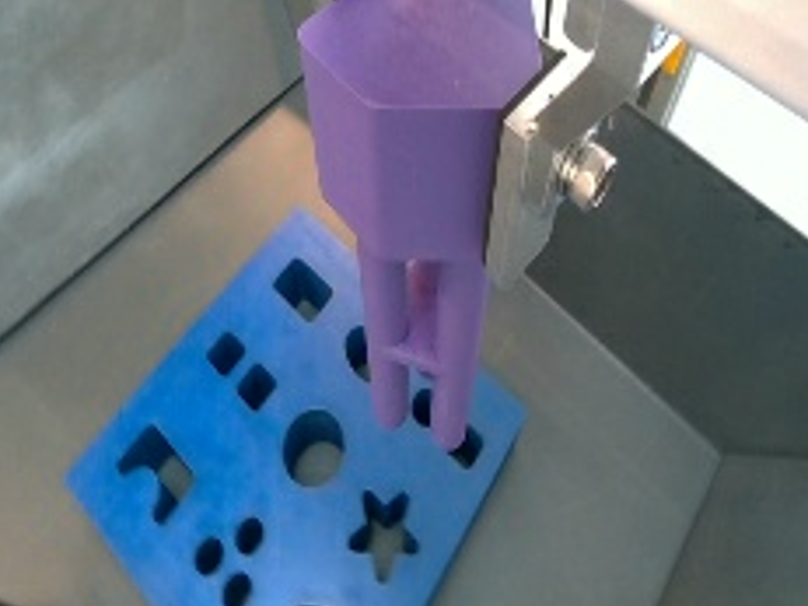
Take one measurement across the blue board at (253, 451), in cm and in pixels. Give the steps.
Real size ≈ 22.7 cm
Edges: (157, 366), (425, 603)
Size in the image = √((425 - 157)² + (603 - 366)²) = 358 px
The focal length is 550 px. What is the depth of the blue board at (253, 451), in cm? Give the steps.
Depth = focal length · real size / size in the image = 550 · 22.7 / 358 = 34.9 cm
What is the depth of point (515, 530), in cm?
40.5
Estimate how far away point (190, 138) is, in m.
0.53
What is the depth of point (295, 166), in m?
0.54
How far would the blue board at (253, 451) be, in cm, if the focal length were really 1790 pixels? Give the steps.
Depth = focal length · real size / size in the image = 1790 · 22.7 / 358 = 113.5 cm
